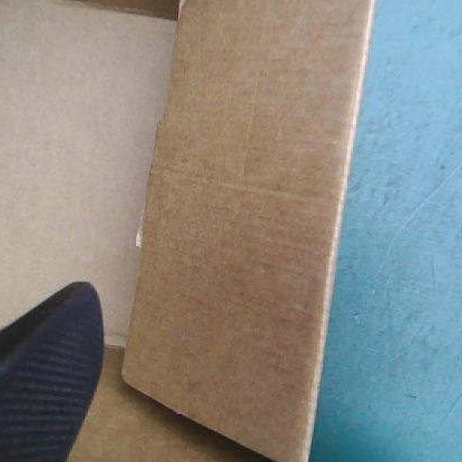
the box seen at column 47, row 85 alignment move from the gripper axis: Left 127 millimetres / up 14 millimetres.
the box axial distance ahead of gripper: 195 millimetres.
